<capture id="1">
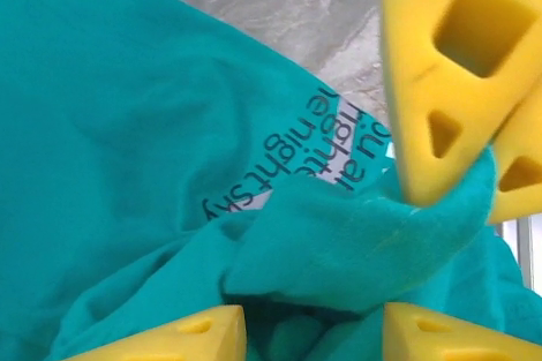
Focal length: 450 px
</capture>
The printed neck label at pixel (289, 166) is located 18.1 centimetres from the end effector's fingertips.
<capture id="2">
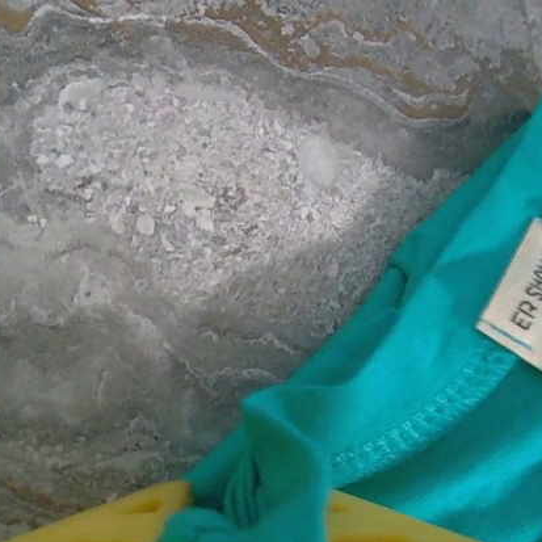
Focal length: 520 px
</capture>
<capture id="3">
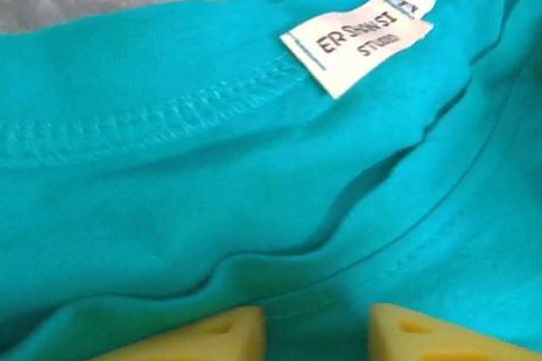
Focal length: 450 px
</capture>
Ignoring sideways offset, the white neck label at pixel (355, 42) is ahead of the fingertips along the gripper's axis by 3.8 centimetres.
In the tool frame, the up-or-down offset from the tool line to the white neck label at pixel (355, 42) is 5.1 centimetres up.
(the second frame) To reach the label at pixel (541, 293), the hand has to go right.
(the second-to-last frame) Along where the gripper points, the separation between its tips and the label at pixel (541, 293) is 2.1 centimetres.
